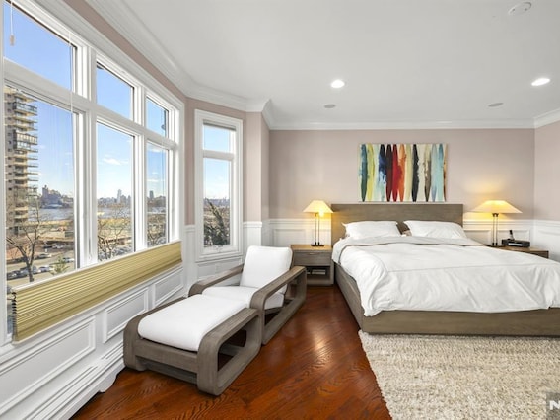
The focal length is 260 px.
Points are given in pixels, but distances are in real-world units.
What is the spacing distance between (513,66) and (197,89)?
3.57m

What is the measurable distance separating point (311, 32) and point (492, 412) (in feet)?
9.79

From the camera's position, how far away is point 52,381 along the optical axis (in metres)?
1.55

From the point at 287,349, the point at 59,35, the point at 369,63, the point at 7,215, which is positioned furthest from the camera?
the point at 369,63

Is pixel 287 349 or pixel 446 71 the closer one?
pixel 287 349

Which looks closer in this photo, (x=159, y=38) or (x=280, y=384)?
(x=280, y=384)

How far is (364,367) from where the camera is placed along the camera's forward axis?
1.95 meters

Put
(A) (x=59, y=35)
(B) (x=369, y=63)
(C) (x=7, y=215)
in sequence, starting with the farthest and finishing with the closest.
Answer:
1. (B) (x=369, y=63)
2. (A) (x=59, y=35)
3. (C) (x=7, y=215)

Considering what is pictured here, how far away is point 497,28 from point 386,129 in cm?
241

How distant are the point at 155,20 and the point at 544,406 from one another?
3855mm

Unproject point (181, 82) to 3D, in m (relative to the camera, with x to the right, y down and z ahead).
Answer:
(-1.12, -1.48, 3.05)

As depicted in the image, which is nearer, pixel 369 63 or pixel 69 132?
pixel 69 132

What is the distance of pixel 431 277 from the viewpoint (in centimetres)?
227

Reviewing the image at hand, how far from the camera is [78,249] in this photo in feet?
6.16

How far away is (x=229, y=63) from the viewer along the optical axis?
2752 mm

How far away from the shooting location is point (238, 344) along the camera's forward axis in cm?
234

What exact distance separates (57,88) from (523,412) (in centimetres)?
343

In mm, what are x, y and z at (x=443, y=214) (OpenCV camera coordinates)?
(2811, 76, 4247)

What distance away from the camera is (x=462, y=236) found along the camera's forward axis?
3777mm

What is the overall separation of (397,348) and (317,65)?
2828mm

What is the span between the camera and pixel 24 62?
4.96 ft

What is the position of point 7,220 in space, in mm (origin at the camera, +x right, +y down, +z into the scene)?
(-1422, 54, 1431)

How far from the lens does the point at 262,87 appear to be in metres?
3.28
